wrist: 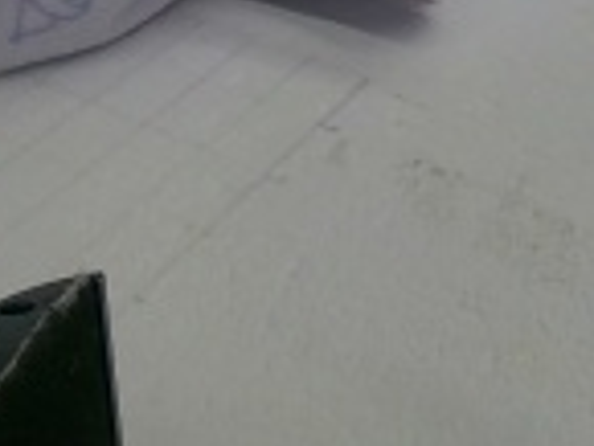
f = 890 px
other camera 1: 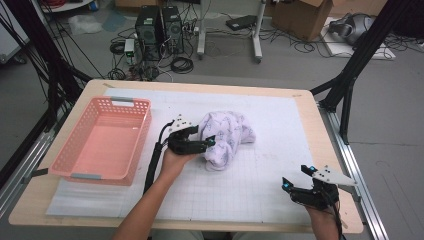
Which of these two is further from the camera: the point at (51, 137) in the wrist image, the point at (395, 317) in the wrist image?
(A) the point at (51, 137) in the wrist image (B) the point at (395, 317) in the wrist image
(A)
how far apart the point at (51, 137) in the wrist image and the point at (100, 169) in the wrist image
0.021 m
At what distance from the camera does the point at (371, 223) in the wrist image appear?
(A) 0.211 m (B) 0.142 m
(A)
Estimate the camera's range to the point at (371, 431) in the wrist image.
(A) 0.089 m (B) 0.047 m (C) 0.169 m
(C)
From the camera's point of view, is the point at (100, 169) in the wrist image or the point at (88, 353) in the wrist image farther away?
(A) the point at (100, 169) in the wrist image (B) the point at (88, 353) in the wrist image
(A)
